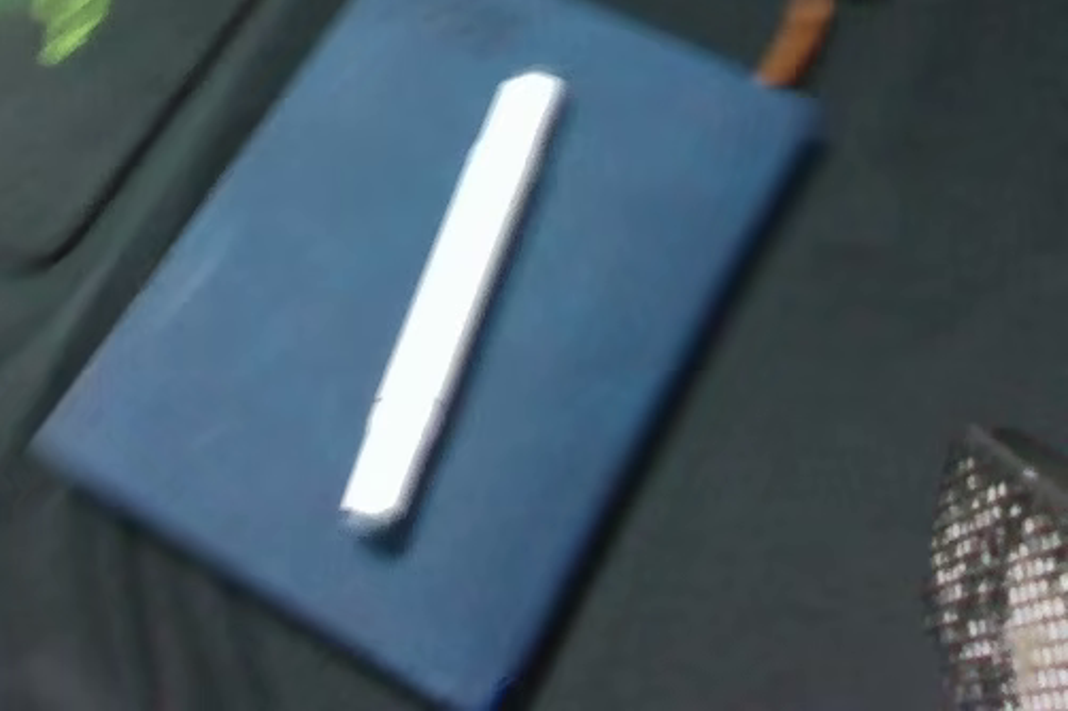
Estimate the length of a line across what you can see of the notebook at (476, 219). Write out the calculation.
Real size: about 21.3 cm
Edge pixels: (258, 590), (601, 8)
Apparent size = sqrt((601 - 258)^2 + (590 - 8)^2) = 676 px
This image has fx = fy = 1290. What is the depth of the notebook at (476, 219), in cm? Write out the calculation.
Depth = focal length * real size / apparent size = 1290 * 21.3 / 676 = 40.6 cm
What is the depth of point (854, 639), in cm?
36.0
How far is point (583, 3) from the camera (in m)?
0.450
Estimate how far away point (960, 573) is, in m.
0.123
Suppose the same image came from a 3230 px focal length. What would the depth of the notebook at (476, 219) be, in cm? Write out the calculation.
Depth = focal length * real size / apparent size = 3230 * 21.3 / 676 = 101.8 cm
